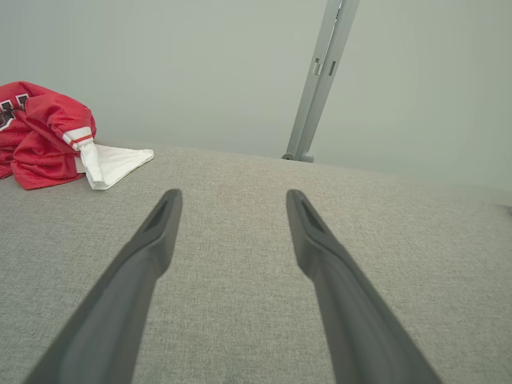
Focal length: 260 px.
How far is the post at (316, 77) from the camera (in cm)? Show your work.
True span: about 7.0 cm
Endpoints: (307, 75), (332, 82)
Span in the image = sqrt((332 - 307)^2 + (82 - 75)^2) = 26 px
Distance from the camera = focal length * true span / span in the image = 260 * 7.0 / 26 = 70.0 cm
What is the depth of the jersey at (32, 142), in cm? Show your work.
True span: about 12.2 cm
Endpoints: (28, 190), (37, 85)
Span in the image = sqrt((37 - 28)^2 + (190 - 85)^2) = 105 px
Distance from the camera = focal length * true span / span in the image = 260 * 12.2 / 105 = 30.2 cm
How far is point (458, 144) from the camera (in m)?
0.78
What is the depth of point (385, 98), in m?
0.70
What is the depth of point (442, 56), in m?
0.65
